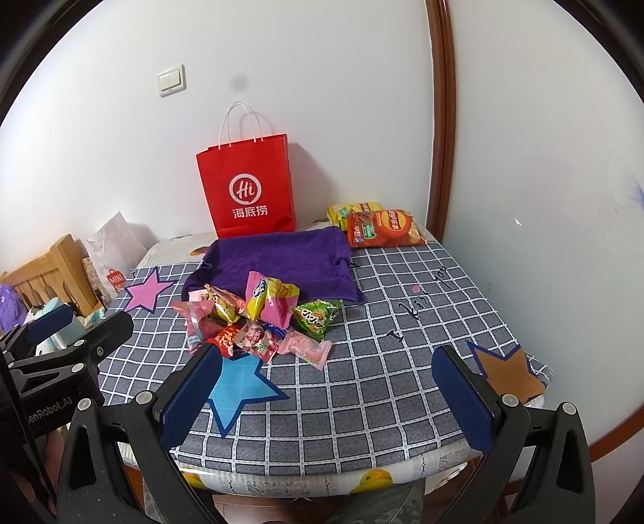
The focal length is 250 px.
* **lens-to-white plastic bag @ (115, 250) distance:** 0.573 m.
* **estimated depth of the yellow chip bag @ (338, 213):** 0.668 m.
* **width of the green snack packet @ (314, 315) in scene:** 0.056 m.
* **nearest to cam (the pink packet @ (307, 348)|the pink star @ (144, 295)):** The pink packet.
